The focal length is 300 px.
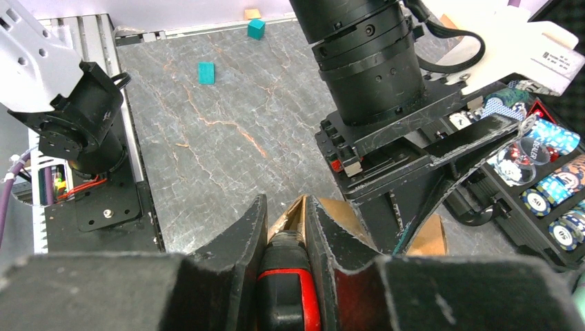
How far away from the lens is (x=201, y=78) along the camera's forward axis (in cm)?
49.8

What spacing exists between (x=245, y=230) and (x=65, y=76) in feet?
0.911

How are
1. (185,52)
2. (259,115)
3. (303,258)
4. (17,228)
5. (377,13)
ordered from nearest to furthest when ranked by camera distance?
(303,258)
(377,13)
(17,228)
(259,115)
(185,52)

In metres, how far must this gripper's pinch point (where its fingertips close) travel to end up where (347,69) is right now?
0.081

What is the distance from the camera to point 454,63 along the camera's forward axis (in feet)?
0.662

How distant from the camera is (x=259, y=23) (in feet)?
1.838

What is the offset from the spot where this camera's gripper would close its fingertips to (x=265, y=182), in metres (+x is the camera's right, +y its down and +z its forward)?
(-0.035, 0.006, 0.280)

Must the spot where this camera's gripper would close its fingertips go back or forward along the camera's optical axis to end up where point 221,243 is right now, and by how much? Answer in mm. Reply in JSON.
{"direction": "back", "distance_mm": 63}

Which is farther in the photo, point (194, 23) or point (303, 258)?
point (194, 23)

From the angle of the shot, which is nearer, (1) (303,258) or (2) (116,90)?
(1) (303,258)

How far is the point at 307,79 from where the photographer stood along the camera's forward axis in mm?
544

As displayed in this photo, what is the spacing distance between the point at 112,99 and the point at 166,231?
16.8 cm

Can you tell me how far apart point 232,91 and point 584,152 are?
23.14 inches

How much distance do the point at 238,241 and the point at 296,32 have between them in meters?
0.595

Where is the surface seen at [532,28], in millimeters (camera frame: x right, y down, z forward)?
(139, -79, 170)

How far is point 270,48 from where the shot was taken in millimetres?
568

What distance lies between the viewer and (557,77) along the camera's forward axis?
176 millimetres

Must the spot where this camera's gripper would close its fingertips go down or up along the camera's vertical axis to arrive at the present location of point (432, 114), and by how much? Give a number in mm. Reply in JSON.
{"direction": "up", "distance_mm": 47}

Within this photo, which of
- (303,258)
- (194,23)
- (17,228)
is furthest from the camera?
(194,23)

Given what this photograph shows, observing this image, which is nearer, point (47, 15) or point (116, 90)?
point (116, 90)

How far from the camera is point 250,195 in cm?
41.7

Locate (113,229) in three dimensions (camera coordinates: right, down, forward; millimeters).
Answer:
(-219, 77, 365)

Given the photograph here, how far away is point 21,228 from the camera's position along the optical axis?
1.146ft

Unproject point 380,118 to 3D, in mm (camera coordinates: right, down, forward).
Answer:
(53, -29, 178)

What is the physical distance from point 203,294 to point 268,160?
0.410m

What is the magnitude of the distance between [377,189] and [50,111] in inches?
11.45

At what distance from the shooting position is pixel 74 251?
0.344 meters
